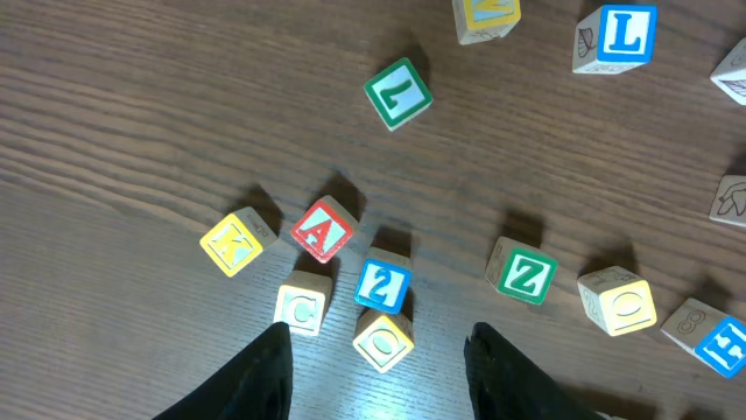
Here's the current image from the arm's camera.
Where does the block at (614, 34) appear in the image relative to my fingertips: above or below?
Above
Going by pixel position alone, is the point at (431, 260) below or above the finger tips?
Above
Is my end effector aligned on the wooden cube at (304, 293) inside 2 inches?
No
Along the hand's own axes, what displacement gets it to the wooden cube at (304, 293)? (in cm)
left: 4.3, then down: 7.7, then forward: 11.8
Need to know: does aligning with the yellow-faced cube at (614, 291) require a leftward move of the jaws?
No
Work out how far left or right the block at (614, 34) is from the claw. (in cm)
right: 13.2
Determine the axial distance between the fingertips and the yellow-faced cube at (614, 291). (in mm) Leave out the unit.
112
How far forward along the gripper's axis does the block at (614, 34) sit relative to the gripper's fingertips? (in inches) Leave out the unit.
6.2
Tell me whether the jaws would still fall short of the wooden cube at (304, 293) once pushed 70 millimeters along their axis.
Yes
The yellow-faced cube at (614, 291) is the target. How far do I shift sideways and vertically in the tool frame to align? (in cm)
right: 14.5, then down: 7.1
